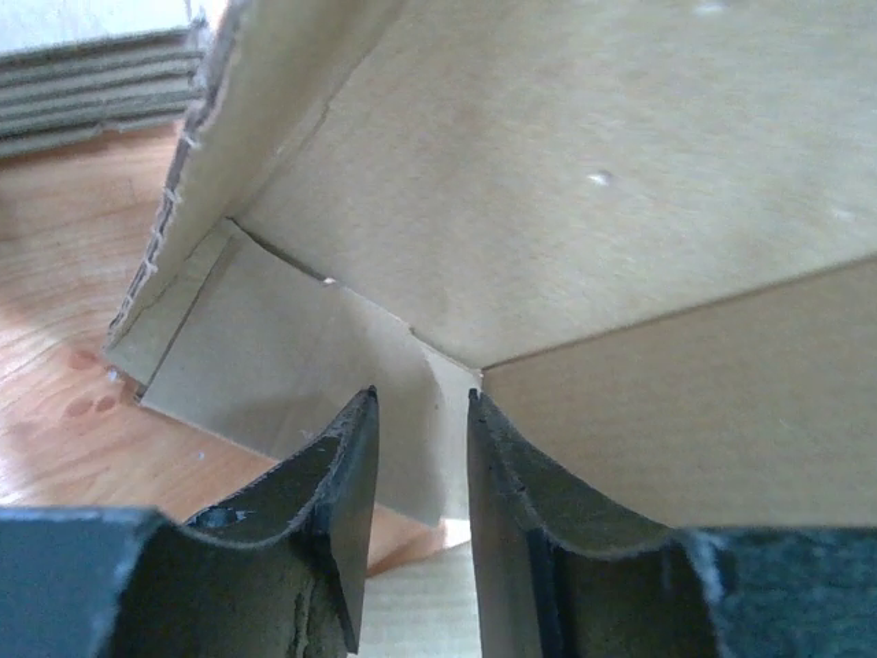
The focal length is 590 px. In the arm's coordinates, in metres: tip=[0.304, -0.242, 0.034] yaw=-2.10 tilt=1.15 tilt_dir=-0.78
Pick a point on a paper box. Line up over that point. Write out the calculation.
Paper box: at (629, 211)
Going straight down, the gripper lands at: (378, 409)
Error right in the image ≈ 0.011 m
Error up in the image ≈ 0.033 m
Image right, in the arm's axes = (cos(yaw), sin(yaw)) = (cos(-2.10), sin(-2.10)) = (-0.505, -0.863)
Image up, in the arm's axes = (-sin(yaw), cos(yaw)) = (0.863, -0.505)
Move = error right × image right + error up × image up = 0.011 × (-0.505, -0.863) + 0.033 × (0.863, -0.505) = (0.023, -0.026) m
New position = tip + move = (0.304, -0.242) + (0.023, -0.026) = (0.327, -0.268) m
Length of the move = √(0.023² + (-0.026)²) = 0.035 m
Lined up before moving (within 0.02 m)? 0.035 ≥ 0.02, so no
